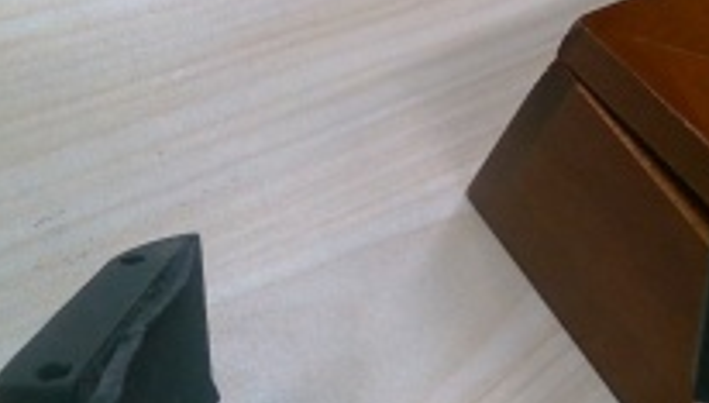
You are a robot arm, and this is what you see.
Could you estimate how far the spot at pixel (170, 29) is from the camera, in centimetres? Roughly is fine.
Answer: The spot at pixel (170, 29) sits about 19 cm away.
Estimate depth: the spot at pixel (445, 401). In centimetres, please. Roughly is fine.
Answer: That's 16 cm.
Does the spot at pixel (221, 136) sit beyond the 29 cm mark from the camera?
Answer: nope
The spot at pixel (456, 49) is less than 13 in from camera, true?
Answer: yep
